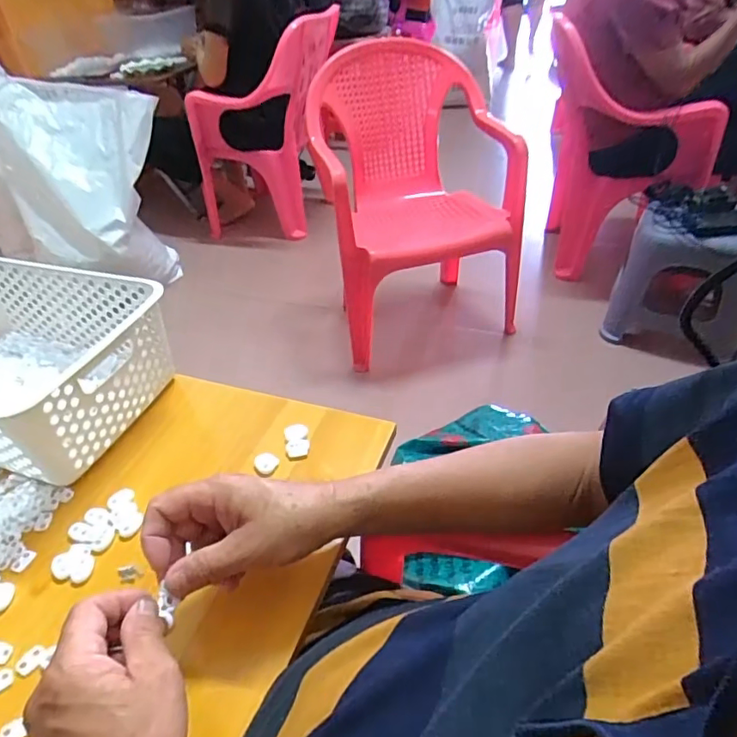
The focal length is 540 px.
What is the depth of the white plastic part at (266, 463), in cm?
50.8
